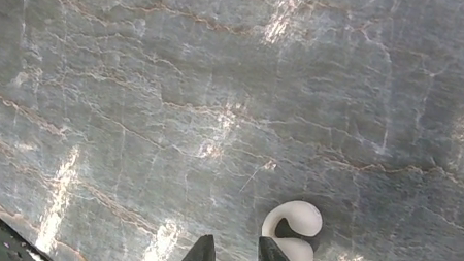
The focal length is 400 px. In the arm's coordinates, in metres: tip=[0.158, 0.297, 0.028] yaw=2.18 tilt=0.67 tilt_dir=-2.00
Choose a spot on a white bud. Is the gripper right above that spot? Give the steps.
White bud: pixel (304, 217)
Spot straight below the gripper: (254, 227)
Gap right in the image ≈ 0.021 m
Gap up in the image ≈ 0.007 m
Image right, in the arm's axes = (cos(yaw), sin(yaw)) = (cos(2.18), sin(2.18)) = (-0.572, 0.820)
Image up, in the arm's axes = (-sin(yaw), cos(yaw)) = (-0.820, -0.572)
Move = gap right × image right + gap up × image up = 0.021 × (-0.572, 0.820) + 0.007 × (-0.820, -0.572) = (-0.018, 0.013) m
Target = tip + move = (0.158, 0.297) + (-0.018, 0.013) = (0.140, 0.310) m
Distance to move = √((-0.018)² + 0.013²) = 0.022 m
Lined up (within 0.02 m)? 0.022 ≥ 0.02, so no
